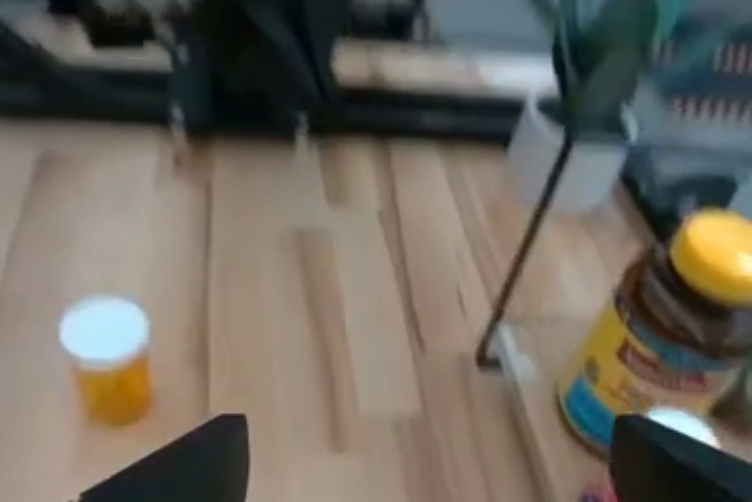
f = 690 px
the white cap at <106, 325> width:
1.8 inches
